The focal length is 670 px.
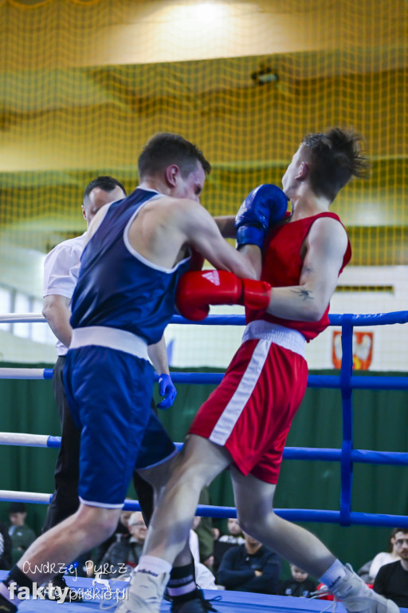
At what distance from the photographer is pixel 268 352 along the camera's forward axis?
2.02m

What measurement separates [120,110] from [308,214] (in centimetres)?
628

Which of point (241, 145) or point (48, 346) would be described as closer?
point (241, 145)

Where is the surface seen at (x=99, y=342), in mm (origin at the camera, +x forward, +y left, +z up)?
(1861, 293, -101)

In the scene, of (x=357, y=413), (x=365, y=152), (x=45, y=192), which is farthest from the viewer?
(x=45, y=192)

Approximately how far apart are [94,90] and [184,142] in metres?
5.99

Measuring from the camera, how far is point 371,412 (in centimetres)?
572

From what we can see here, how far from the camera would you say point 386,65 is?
6723mm

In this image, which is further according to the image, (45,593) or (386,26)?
(386,26)

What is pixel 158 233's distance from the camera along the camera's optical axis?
6.13 feet

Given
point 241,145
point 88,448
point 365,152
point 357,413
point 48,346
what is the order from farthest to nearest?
point 48,346
point 241,145
point 357,413
point 365,152
point 88,448

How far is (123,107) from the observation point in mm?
7930

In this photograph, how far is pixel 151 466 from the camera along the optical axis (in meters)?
2.04

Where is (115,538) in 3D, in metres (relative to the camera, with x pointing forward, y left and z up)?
(5.43, 0.72, -1.89)

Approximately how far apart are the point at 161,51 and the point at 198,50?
1.19 feet

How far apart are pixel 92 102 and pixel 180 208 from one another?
21.3ft

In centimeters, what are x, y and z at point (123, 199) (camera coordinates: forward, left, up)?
(204, 24, 32)

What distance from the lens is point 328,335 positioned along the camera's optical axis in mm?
11750

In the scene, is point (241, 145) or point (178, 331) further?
point (178, 331)

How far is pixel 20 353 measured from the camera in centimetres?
1325

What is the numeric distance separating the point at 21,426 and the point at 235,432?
15.7ft

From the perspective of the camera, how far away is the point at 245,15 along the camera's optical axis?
6215mm

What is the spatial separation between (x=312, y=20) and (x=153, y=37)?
1.50 metres
